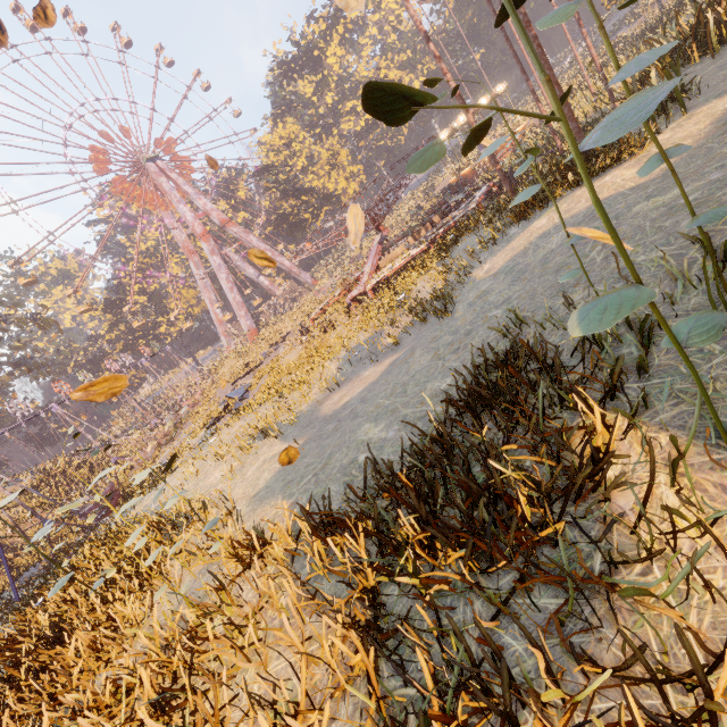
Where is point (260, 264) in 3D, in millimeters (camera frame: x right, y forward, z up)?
(-1251, 4422, 1209)

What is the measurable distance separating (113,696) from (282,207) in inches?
3343

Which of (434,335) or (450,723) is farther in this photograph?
(434,335)

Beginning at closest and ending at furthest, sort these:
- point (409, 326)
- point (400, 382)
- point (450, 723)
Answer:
point (450, 723), point (400, 382), point (409, 326)

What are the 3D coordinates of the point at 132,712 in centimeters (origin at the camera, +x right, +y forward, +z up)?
(-186, 293, -281)

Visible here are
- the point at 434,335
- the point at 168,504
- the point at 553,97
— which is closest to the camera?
the point at 553,97

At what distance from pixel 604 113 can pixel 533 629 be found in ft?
76.8

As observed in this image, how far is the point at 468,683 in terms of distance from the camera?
5.53ft

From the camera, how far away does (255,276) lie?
60.4 meters

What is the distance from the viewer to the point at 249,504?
5555mm

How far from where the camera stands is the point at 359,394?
7.19 m

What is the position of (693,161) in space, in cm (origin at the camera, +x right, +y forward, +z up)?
(469, 516, 286)

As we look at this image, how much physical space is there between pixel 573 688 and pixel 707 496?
3.63ft

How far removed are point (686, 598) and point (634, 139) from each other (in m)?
9.25

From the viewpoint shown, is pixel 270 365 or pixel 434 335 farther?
pixel 270 365

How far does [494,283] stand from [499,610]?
19.5 feet

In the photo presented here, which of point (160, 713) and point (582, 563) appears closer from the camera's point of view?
point (582, 563)

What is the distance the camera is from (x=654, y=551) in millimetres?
1748

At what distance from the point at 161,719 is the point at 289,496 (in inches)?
93.8

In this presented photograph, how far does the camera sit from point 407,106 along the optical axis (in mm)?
1345

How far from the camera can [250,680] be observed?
268 cm

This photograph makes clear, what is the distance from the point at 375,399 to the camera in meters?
6.09

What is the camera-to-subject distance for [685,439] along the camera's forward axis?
208cm
